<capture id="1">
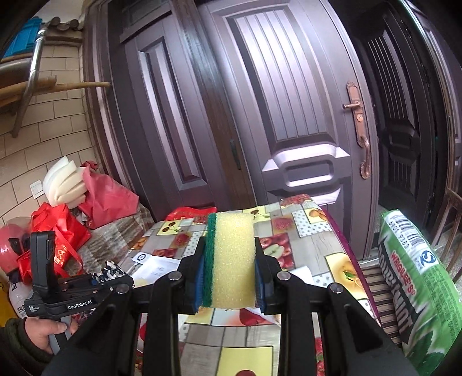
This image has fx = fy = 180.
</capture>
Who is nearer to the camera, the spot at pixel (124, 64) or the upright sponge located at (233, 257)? the upright sponge located at (233, 257)
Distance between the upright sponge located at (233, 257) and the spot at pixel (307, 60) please 1021 mm
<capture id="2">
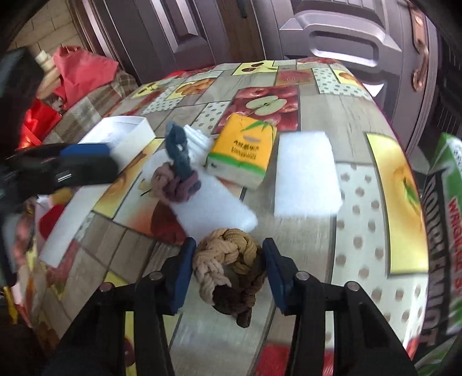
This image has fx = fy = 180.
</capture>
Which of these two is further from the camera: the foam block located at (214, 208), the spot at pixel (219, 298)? the foam block located at (214, 208)
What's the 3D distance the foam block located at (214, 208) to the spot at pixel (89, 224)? 209 mm
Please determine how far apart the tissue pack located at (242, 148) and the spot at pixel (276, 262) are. 105 mm
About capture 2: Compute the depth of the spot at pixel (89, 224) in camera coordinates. 203 mm
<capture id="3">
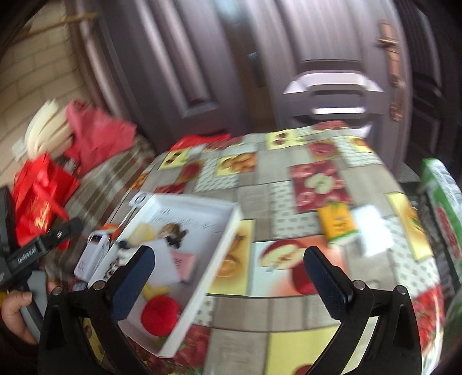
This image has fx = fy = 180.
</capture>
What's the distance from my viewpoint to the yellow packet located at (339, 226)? 248 mm
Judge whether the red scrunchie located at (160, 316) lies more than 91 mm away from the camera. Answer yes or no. yes
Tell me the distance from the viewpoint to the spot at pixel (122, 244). 326 mm
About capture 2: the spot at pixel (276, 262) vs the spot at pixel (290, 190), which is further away the spot at pixel (290, 190)
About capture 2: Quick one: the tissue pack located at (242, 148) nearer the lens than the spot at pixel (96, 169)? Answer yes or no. no
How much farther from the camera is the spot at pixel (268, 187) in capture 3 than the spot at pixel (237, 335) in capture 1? 121 mm
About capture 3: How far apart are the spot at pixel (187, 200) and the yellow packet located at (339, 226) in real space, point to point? 322 mm
